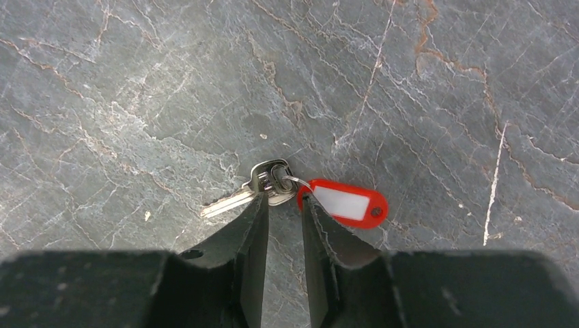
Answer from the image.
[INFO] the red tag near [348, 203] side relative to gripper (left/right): right
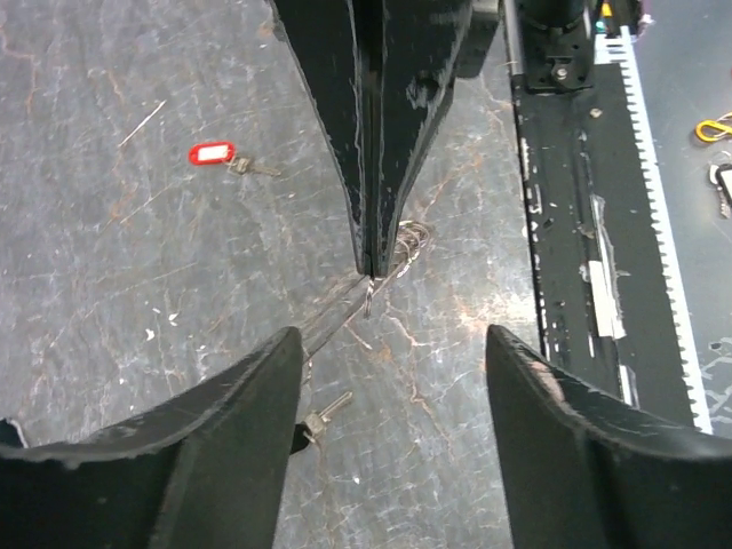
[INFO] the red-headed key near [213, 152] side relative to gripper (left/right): left
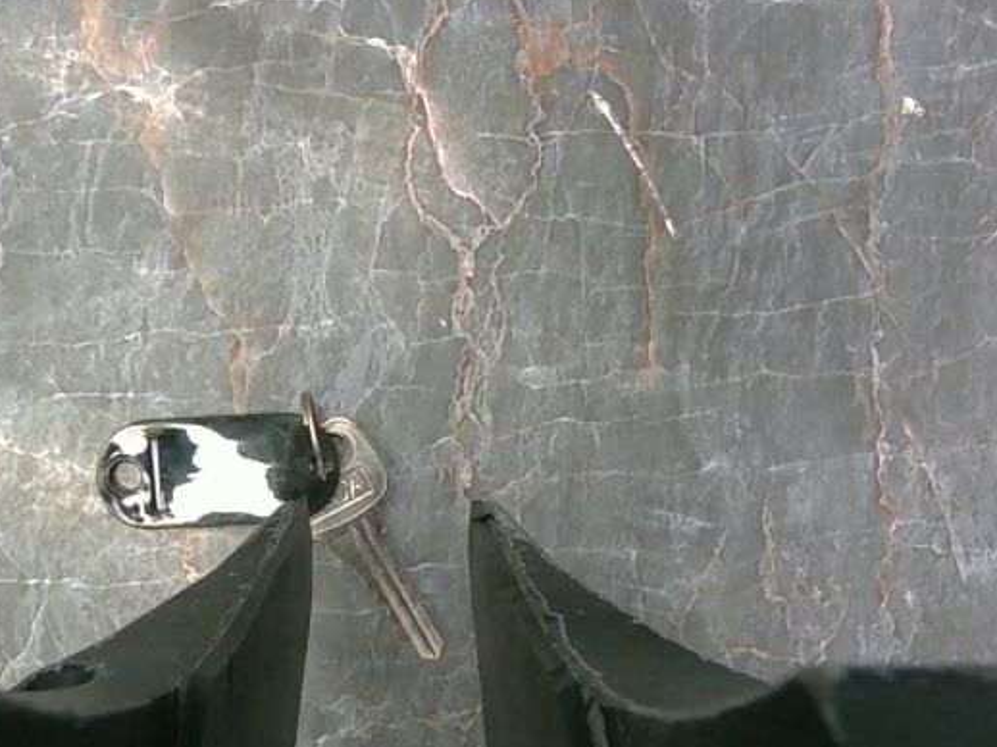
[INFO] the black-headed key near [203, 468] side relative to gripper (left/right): left
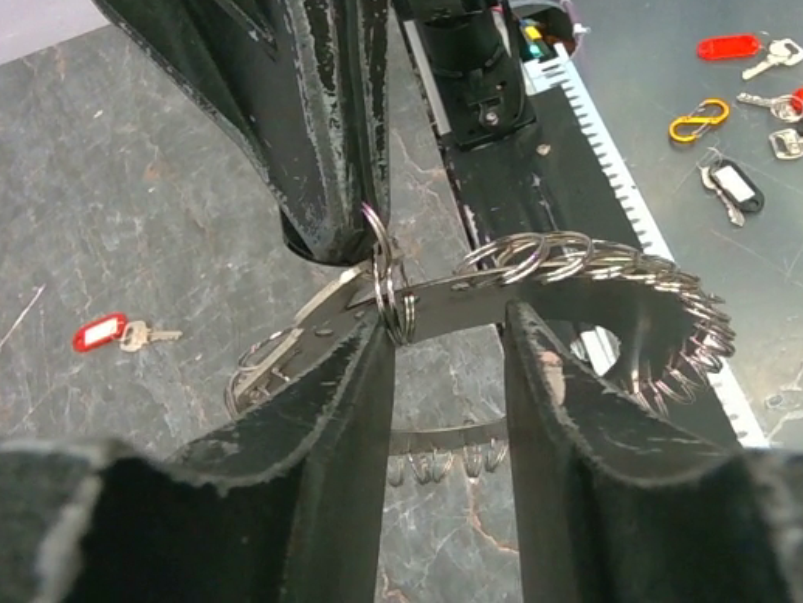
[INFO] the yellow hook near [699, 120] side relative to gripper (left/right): right
